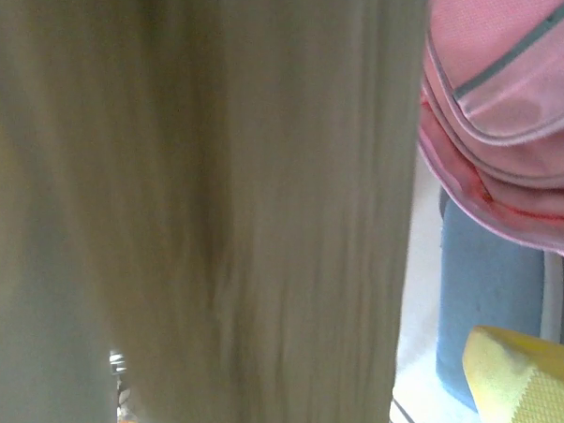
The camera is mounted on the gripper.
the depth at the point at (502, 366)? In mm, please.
It's 80 millimeters away.
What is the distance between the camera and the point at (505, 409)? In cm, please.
7.9 centimeters from the camera.
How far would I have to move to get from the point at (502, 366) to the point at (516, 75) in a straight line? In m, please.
It comes to 0.191 meters.
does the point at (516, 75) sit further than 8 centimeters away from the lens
yes
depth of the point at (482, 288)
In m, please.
Roughly 0.272 meters.
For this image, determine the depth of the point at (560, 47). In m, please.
It's roughly 0.185 meters from the lens.
